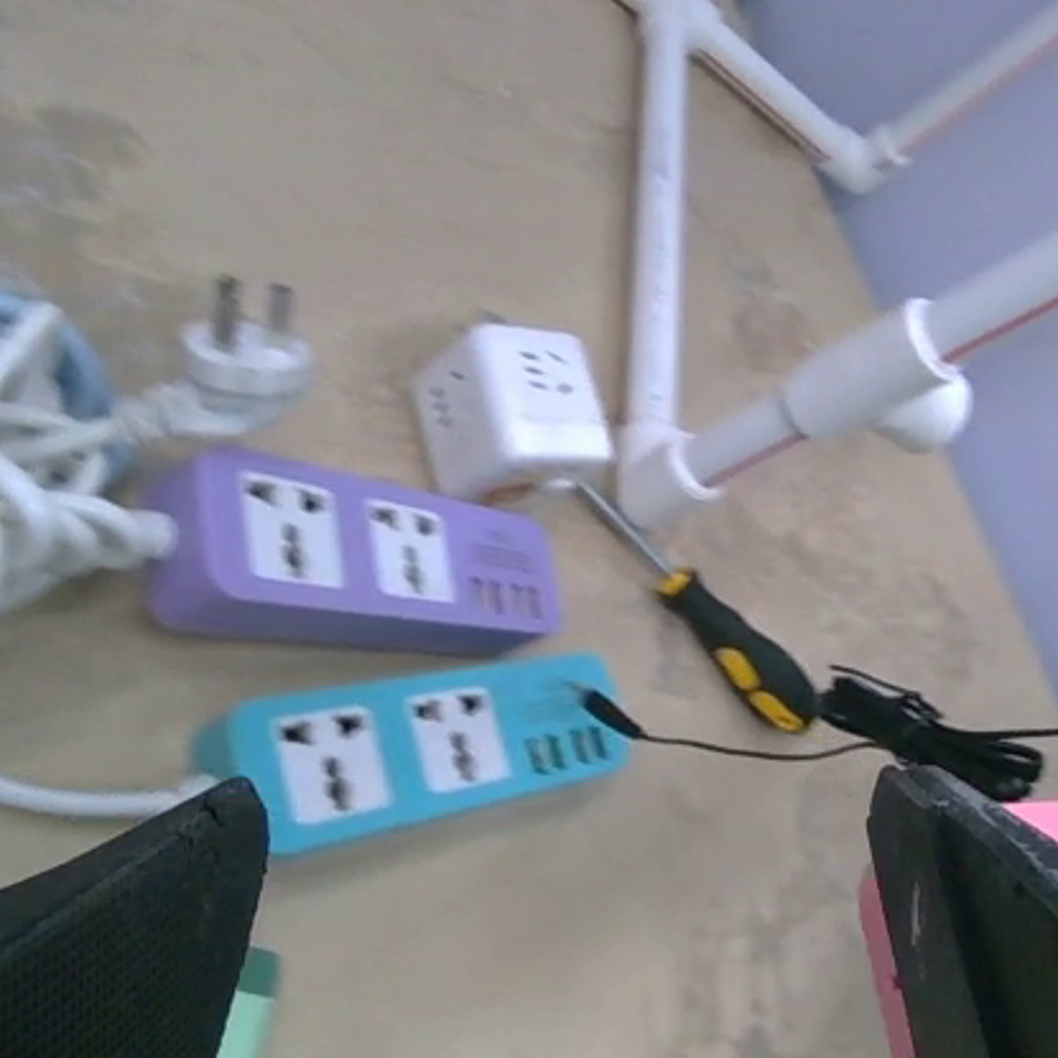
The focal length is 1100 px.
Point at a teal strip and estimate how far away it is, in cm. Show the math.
Pixel: (414, 743)
Endpoints: (389, 680), (424, 821)
Apparent span = sqrt((424 - 389)^2 + (821 - 680)^2) = 145 px
Actual span ≈ 4.9 cm
Depth = focal length * actual span / apparent span = 1100 * 4.9 / 145 = 37.2 cm
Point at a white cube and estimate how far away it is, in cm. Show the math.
Pixel: (516, 411)
Endpoints: (420, 433), (596, 387)
Apparent span = sqrt((596 - 420)^2 + (433 - 387)^2) = 182 px
Actual span ≈ 7.3 cm
Depth = focal length * actual span / apparent span = 1100 * 7.3 / 182 = 44.1 cm
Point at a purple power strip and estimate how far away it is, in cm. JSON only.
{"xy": [337, 544], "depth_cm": 34.8}
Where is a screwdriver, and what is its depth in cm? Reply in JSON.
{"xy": [732, 651], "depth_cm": 51.8}
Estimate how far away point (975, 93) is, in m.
0.718
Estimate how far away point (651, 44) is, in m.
0.650
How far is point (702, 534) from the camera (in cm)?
55.9
